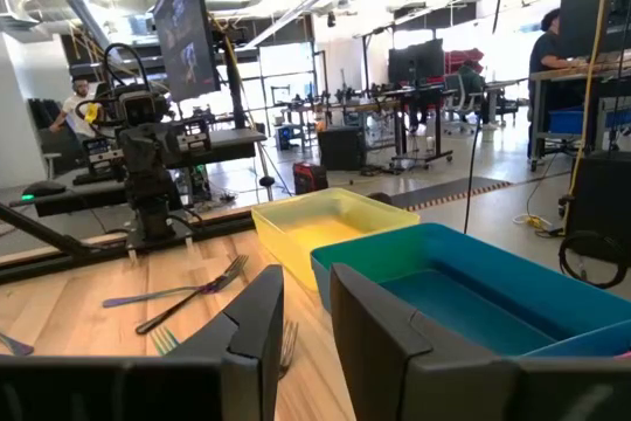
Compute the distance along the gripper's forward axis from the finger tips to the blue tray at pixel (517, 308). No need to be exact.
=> approx. 24 cm
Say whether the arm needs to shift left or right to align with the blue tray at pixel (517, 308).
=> right
